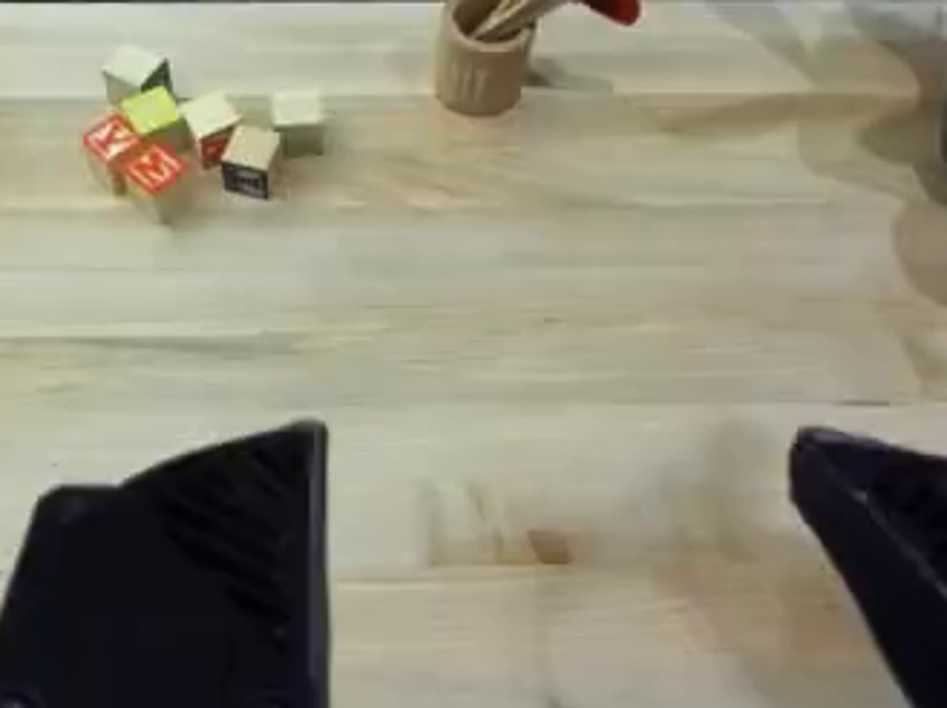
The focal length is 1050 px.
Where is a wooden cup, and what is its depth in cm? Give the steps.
Position in the image: (482, 67)
Endpoints: (437, 43), (528, 57)
Span in pixels = sqrt((528 - 437)^2 + (57 - 43)^2) = 92 px
True span: about 5.7 cm
Distance = focal length * true span / span in pixels = 1050 * 5.7 / 92 = 65.1 cm
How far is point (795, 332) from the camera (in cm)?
60.4
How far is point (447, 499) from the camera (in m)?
0.557
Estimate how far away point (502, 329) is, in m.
0.606
